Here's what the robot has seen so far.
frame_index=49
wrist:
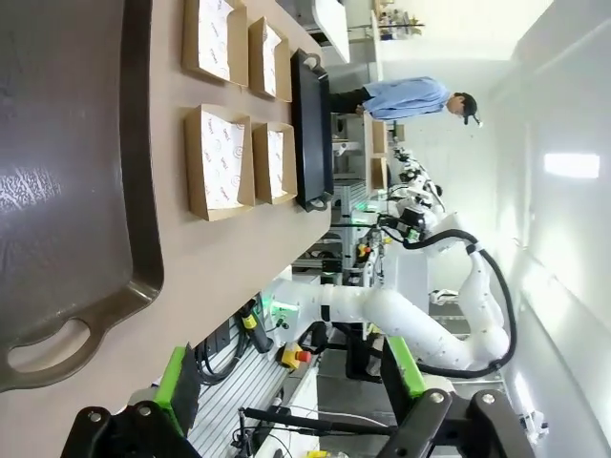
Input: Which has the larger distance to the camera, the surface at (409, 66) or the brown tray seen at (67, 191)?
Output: The surface at (409, 66).
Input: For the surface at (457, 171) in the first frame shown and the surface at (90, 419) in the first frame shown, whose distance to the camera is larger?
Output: The surface at (457, 171) in the first frame shown.
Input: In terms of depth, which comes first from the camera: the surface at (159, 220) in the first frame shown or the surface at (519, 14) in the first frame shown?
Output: The surface at (159, 220) in the first frame shown.
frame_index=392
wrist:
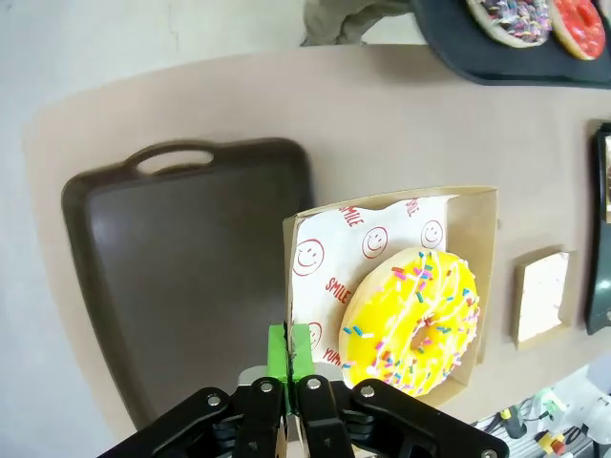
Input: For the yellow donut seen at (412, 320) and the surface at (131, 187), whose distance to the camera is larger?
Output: The surface at (131, 187).
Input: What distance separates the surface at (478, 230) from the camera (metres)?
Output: 0.19 m.
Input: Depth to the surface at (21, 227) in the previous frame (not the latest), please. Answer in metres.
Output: 0.20 m.
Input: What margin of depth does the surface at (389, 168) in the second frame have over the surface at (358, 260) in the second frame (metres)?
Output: 0.23 m.
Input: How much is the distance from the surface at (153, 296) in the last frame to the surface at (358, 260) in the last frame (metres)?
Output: 0.31 m.
